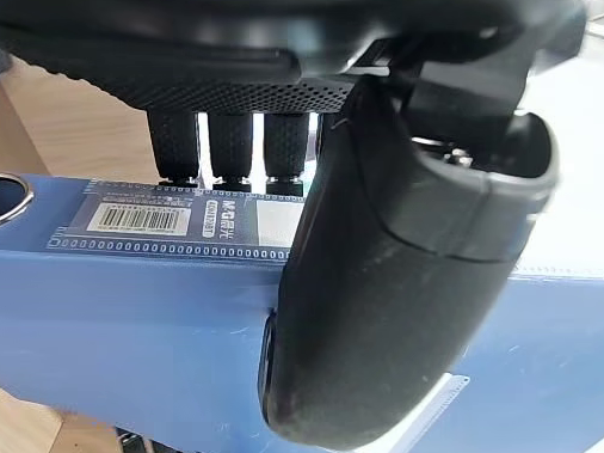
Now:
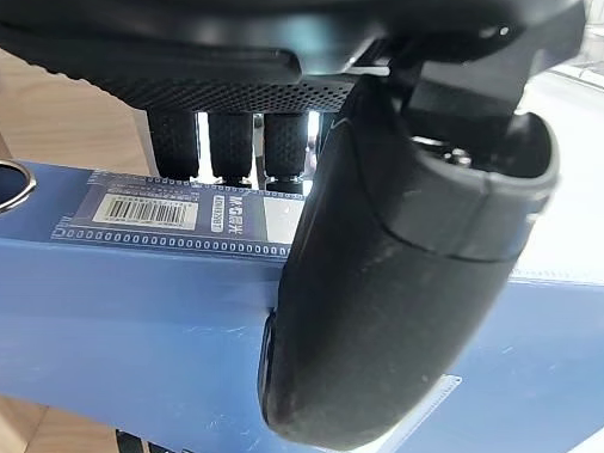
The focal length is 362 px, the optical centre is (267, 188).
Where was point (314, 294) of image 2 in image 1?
on the gripper
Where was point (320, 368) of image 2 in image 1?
on the gripper
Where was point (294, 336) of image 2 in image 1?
on the gripper
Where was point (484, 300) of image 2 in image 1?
on the gripper
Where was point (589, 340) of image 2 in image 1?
out of view
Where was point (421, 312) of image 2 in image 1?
on the gripper
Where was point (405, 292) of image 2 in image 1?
on the gripper
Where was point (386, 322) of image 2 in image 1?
on the gripper
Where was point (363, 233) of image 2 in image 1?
on the gripper
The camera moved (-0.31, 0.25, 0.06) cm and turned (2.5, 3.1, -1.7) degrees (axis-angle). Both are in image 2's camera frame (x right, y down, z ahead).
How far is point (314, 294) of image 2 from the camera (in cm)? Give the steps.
In image 1: it moves with the camera, so can't triangulate
Estimated depth ~ 7.2 cm
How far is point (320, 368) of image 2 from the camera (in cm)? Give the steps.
In image 1: it moves with the camera, so can't triangulate
Estimated depth ~ 7.7 cm
